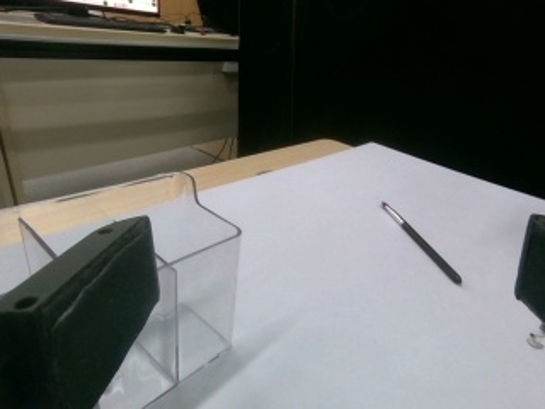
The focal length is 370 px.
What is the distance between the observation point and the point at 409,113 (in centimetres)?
130.7

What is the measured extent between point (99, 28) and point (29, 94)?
1.155 feet

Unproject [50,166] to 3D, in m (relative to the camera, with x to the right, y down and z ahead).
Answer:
(-0.815, -0.141, 1.421)

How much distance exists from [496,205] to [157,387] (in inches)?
18.84

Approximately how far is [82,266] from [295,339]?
0.205m

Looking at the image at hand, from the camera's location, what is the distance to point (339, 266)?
329mm

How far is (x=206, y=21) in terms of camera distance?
2.176m

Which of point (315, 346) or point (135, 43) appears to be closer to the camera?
point (315, 346)

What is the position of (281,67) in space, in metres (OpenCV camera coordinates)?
(0.041, -0.554, 1.490)

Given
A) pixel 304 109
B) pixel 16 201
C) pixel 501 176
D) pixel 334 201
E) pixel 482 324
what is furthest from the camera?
pixel 304 109

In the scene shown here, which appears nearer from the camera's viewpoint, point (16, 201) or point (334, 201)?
point (334, 201)

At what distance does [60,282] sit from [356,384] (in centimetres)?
20.5

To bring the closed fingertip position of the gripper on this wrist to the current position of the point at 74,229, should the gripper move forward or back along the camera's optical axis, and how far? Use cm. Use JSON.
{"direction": "forward", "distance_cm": 7.9}

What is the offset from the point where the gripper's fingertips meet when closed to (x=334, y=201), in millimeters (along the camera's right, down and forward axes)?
(58, -11, 335)

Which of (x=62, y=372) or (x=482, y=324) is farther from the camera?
(x=482, y=324)

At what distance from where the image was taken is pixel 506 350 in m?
0.255

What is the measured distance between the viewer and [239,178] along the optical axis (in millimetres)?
536

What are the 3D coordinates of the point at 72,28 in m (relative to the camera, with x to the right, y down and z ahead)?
(-0.669, -0.593, 1.287)

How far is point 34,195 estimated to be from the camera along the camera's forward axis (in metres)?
1.495

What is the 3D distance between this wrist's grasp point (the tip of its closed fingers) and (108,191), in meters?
0.137

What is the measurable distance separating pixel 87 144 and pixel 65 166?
0.382 ft

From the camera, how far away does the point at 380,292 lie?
30.3cm

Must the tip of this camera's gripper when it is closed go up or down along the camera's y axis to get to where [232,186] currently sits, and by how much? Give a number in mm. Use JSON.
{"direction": "up", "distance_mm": 29}

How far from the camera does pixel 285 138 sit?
1.669m

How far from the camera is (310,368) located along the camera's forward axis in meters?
0.229

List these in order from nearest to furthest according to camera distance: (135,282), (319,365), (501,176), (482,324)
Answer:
(135,282) < (319,365) < (482,324) < (501,176)

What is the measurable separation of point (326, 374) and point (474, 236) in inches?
10.79
